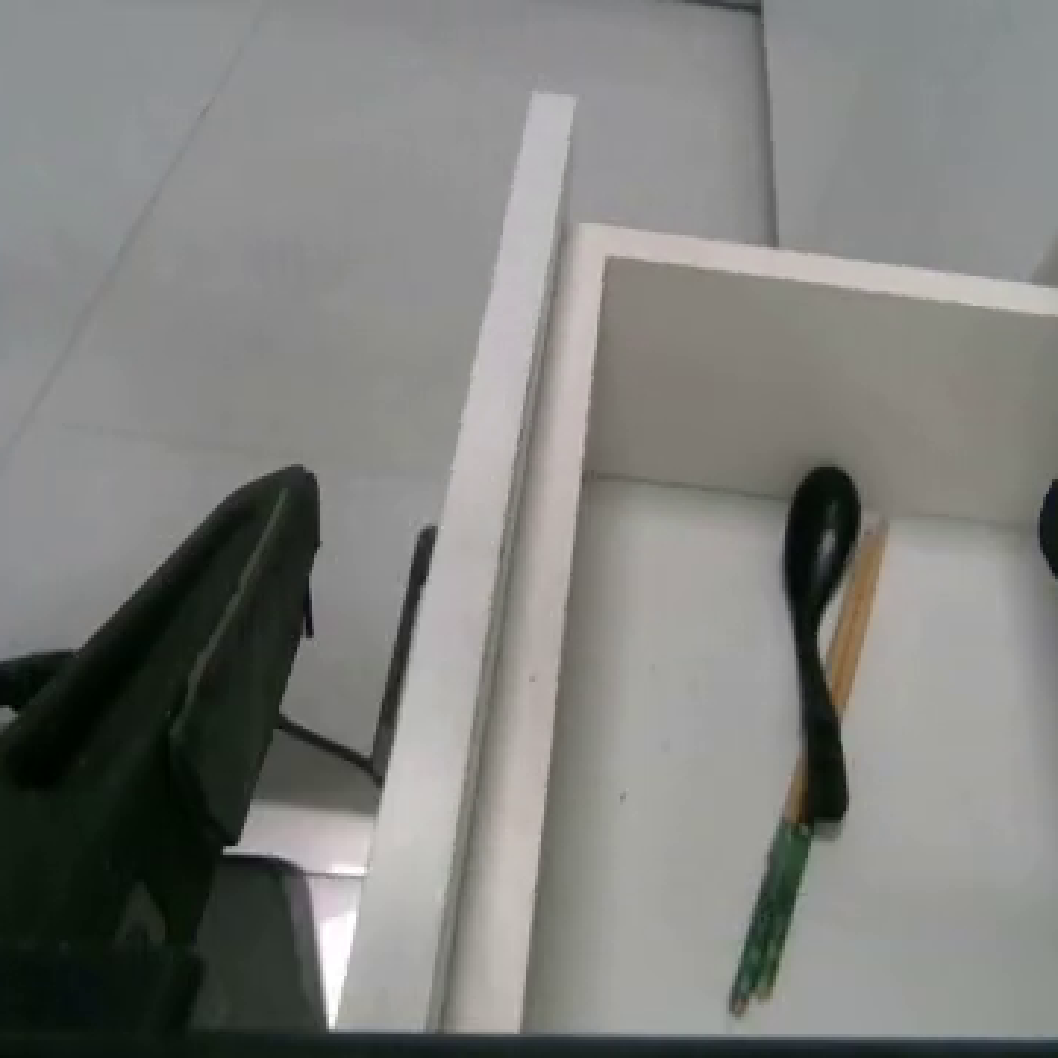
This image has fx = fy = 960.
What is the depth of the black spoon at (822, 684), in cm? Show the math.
Actual size ≈ 14.6 cm
Edge pixels: (822, 468), (822, 821)
Apparent size = 821 - 468 = 353 px
Distance from the camera = focal length * actual size / apparent size = 960 * 14.6 / 353 = 39.7 cm
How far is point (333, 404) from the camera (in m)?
0.974
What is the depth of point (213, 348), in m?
1.008
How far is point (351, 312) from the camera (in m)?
1.052
